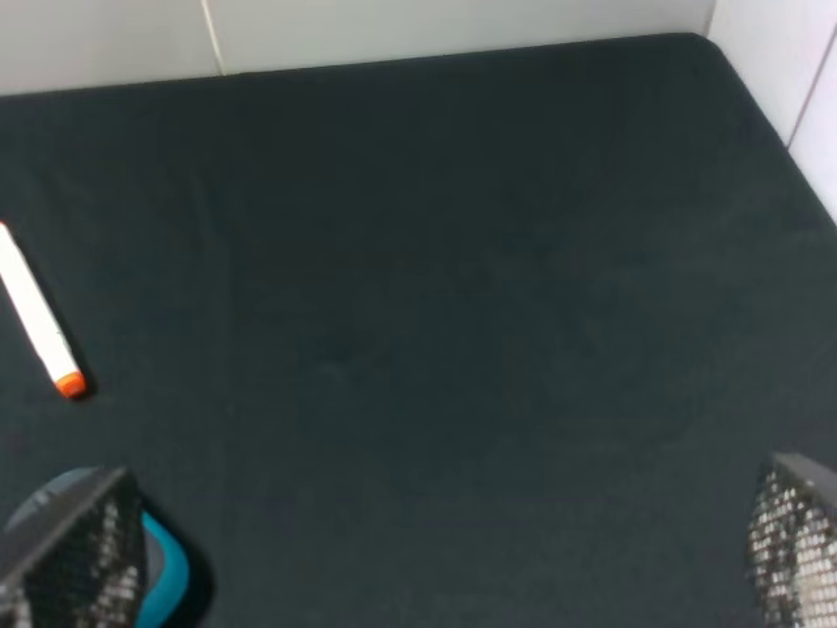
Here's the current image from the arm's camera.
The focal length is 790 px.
Which side of the pen @ column 38, row 318 needs a block so the mouse @ column 168, row 567 can't slide sideways into it, left or right, from the camera's view?
[A] left
[B] right
Answer: [B]
Moving sideways, through which edge could the pen @ column 38, row 318 leave the frame after the shorter trip: right or left?
[A] right
[B] left
Answer: [B]
